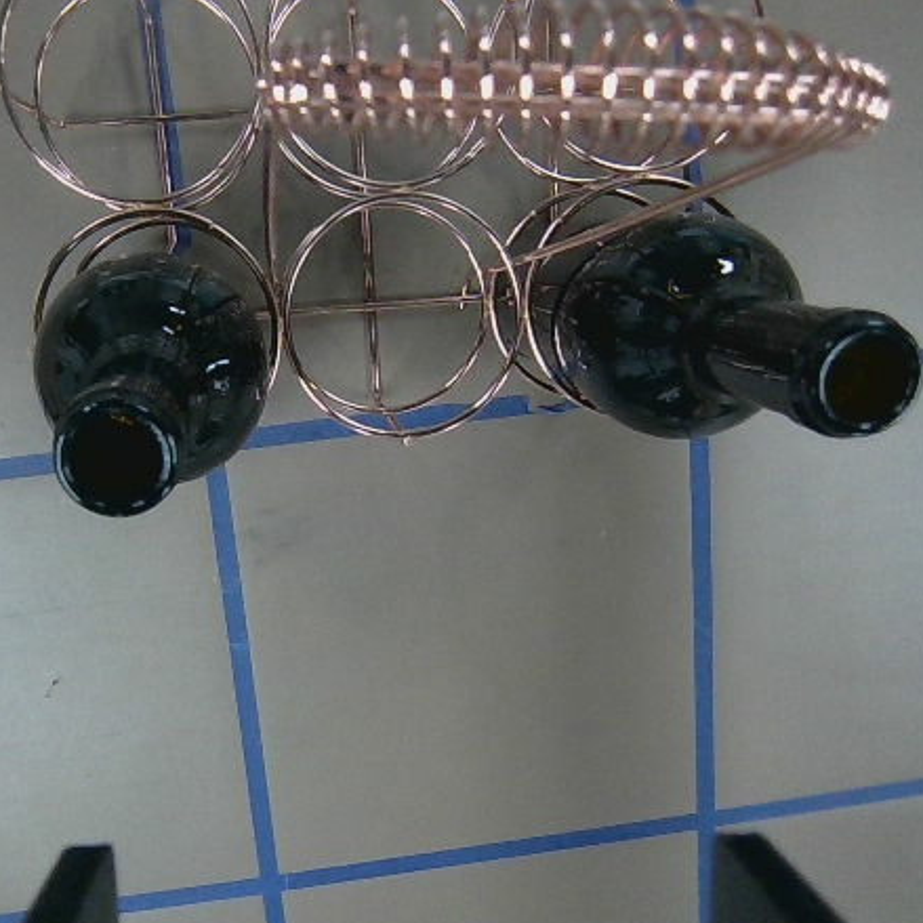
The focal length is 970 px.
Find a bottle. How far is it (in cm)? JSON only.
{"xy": [150, 347], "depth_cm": 25.5}
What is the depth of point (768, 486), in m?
0.490
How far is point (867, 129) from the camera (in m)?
0.146
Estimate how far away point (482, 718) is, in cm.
50.5
